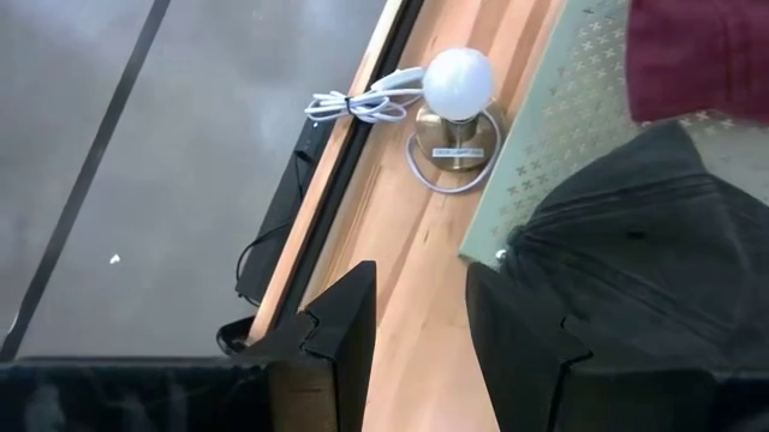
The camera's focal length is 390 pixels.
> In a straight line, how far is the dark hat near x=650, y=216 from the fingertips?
16.9 centimetres
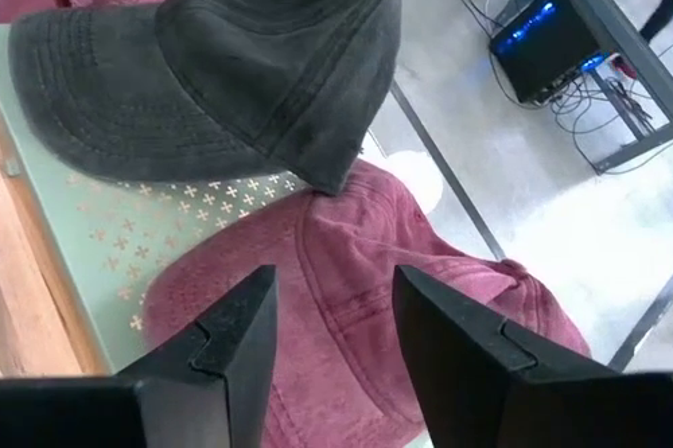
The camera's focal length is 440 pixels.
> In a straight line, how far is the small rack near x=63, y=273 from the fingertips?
16.2 centimetres
